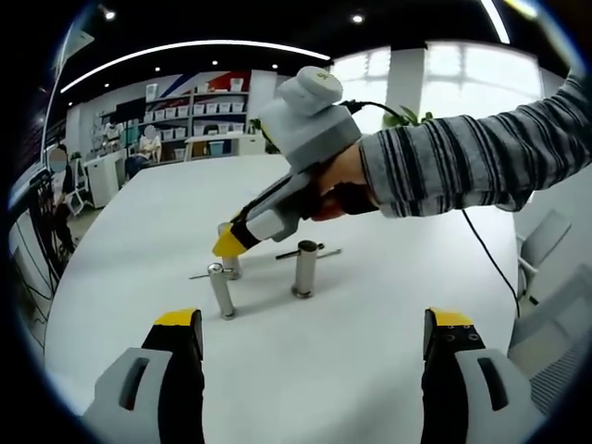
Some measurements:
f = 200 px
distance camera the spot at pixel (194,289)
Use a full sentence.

The spot at pixel (194,289) has a depth from the camera of 192 millimetres.

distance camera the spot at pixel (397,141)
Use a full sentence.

The spot at pixel (397,141) has a depth from the camera of 131 millimetres.

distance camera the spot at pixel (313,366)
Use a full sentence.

The spot at pixel (313,366) has a depth from the camera of 137 millimetres.

